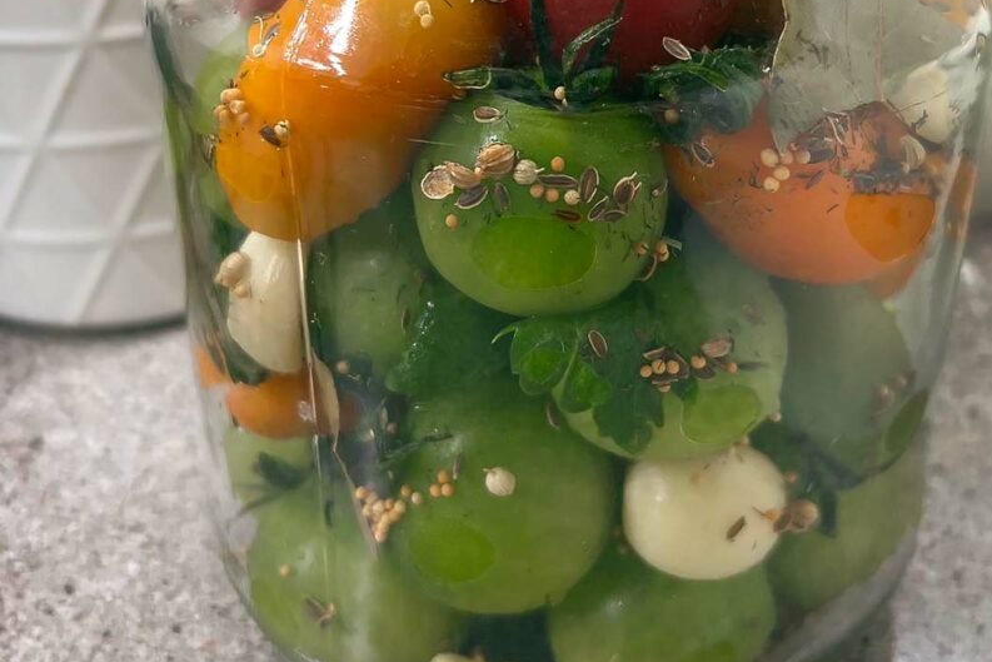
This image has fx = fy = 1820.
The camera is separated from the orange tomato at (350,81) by 32.3 cm.
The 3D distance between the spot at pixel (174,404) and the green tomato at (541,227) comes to 20.5 cm.
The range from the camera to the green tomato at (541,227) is 31.2 cm.
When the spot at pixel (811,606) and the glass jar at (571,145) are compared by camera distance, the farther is the spot at pixel (811,606).
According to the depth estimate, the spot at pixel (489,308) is 32.1 cm from the camera.
